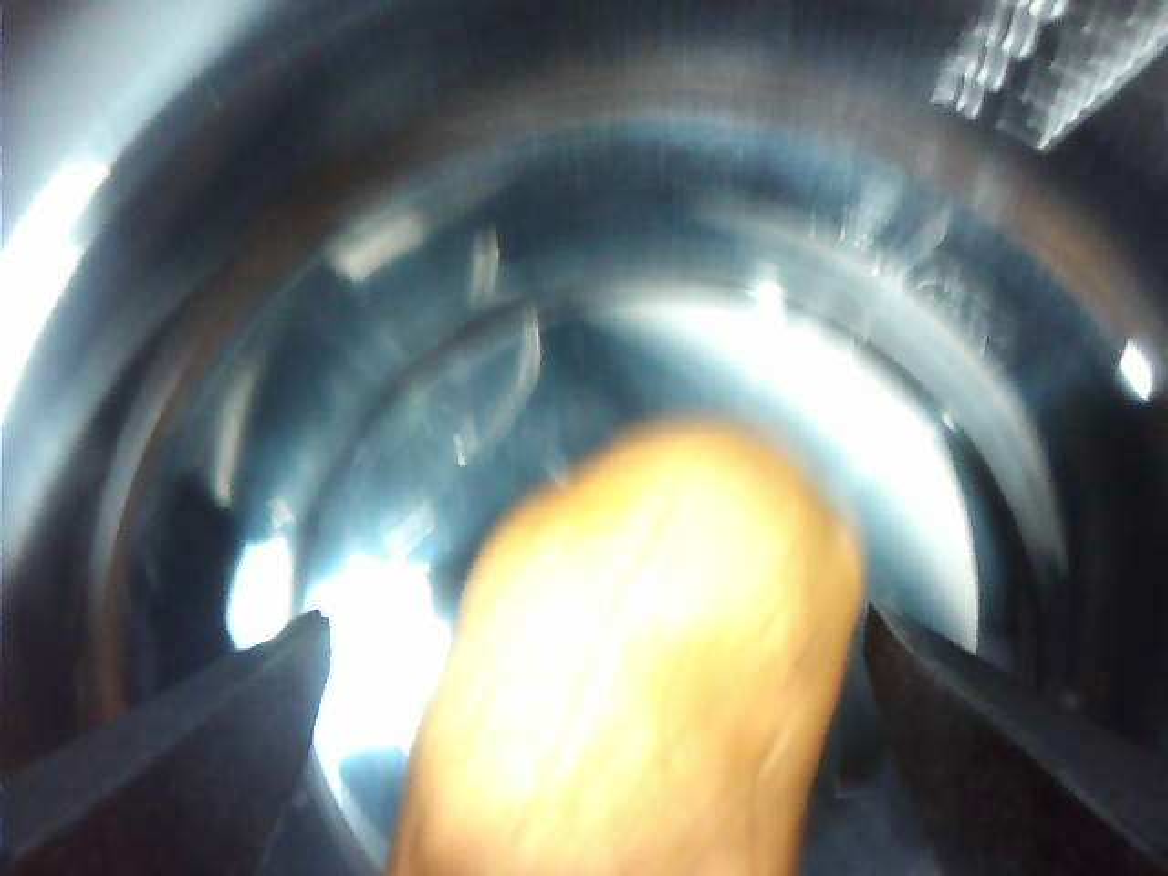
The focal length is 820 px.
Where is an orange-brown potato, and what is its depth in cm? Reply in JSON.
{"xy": [630, 667], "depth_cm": 8.3}
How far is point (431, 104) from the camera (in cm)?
13.1
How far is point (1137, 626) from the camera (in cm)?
13.1
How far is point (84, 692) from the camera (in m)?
0.141
